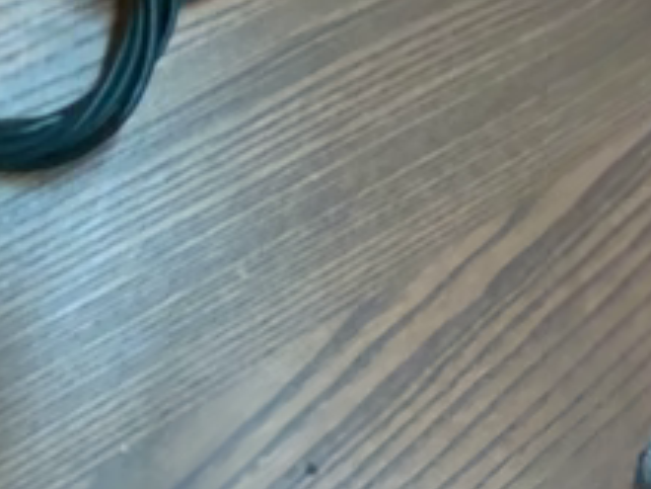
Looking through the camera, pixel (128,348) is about 31.1 cm away.
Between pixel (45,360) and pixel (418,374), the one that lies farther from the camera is pixel (418,374).
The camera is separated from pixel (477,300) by 35.9 cm.
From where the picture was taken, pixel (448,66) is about 36.2 cm away.
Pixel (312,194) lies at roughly 33.8 cm from the camera.
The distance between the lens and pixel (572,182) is 37.7 cm.
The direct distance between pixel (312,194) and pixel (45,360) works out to 10.7 cm.
